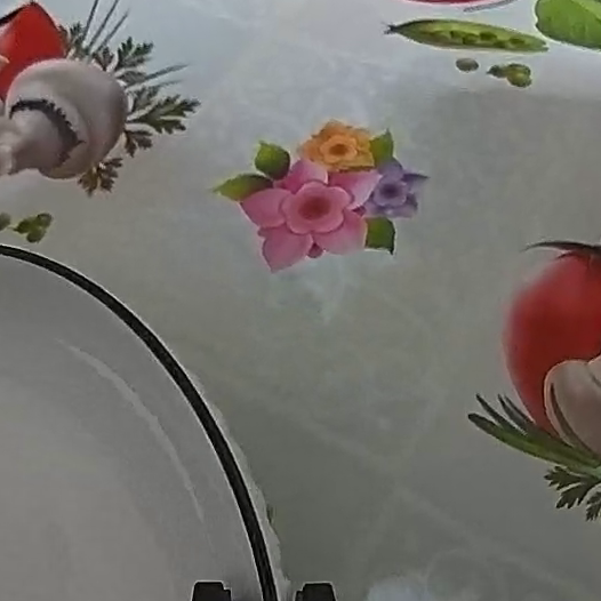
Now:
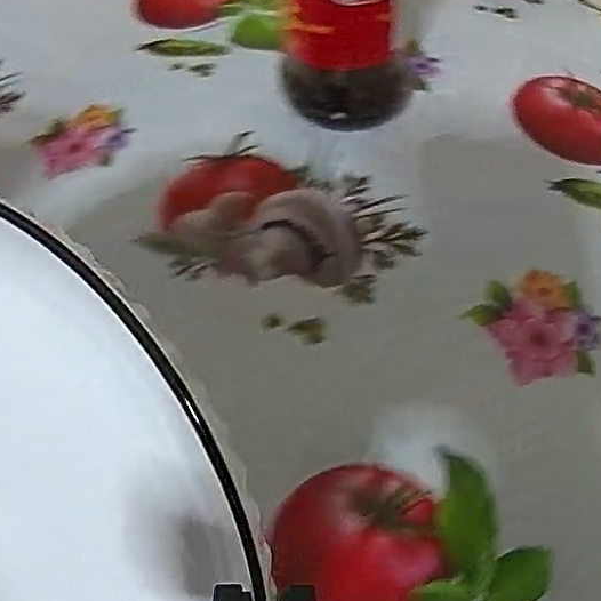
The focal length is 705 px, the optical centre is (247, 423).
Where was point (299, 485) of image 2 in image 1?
out of view
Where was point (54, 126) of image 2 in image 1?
[267, 160]
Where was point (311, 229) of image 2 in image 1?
out of view
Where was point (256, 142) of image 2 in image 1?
out of view
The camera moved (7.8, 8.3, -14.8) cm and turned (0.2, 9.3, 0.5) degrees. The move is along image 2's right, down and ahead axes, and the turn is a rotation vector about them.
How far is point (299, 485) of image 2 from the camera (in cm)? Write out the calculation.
Same point in image 1: out of view, so can't triangulate
Estimated depth ~ 26.2 cm
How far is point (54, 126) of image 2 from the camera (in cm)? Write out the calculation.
Same point in image 1: (267, 160)
Lens distortion: too large to triangulate
Estimated depth ~ 35.2 cm
